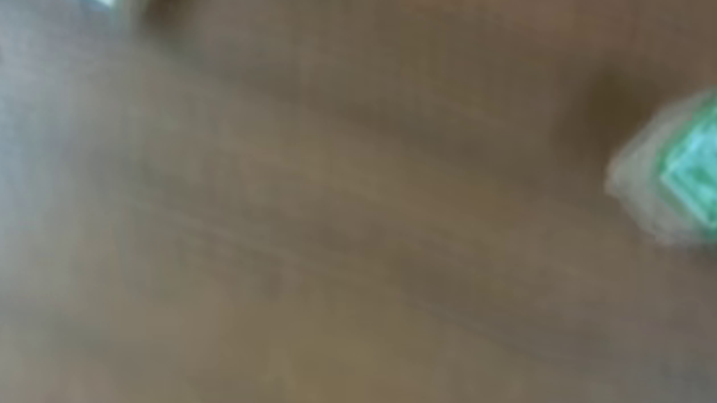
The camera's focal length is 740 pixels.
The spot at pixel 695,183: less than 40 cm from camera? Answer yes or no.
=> yes
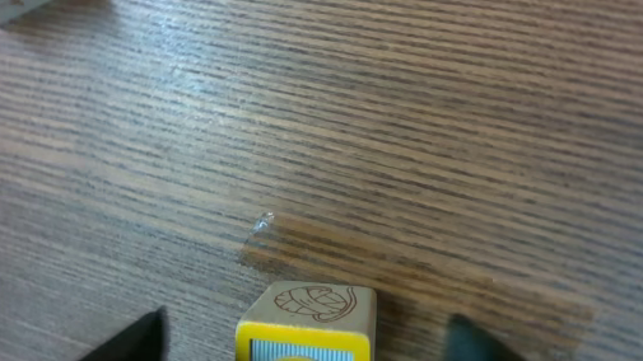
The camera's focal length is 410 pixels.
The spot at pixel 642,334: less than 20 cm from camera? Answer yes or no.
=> yes
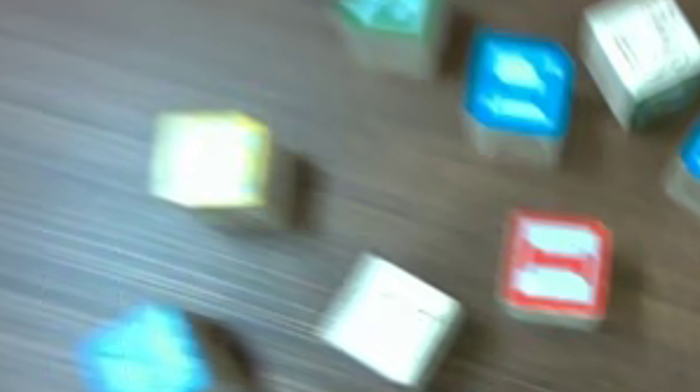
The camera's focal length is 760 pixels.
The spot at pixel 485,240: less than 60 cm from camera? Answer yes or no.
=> yes
